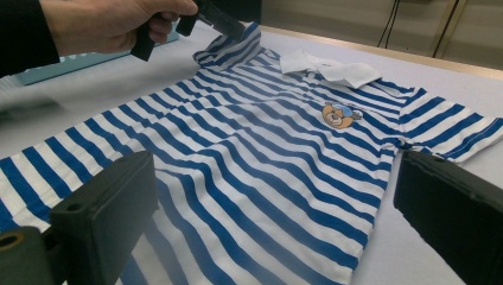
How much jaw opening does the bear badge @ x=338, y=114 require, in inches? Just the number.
1.3

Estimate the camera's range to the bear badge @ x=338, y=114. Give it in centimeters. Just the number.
26.3

